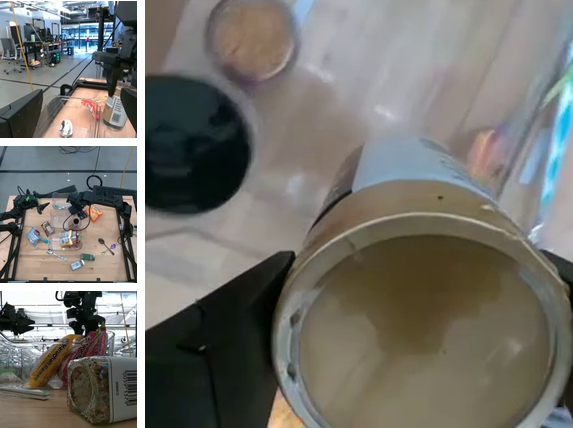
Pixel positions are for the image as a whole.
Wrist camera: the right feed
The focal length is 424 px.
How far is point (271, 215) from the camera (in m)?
0.25
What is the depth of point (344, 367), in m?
0.09
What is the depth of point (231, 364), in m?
0.07
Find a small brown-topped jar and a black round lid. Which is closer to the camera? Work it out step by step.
Small brown-topped jar: at (251, 33), depth ≈ 17.3 cm
Black round lid: at (177, 144), depth ≈ 12.7 cm
Depths: 12.7 < 17.3
Answer: black round lid
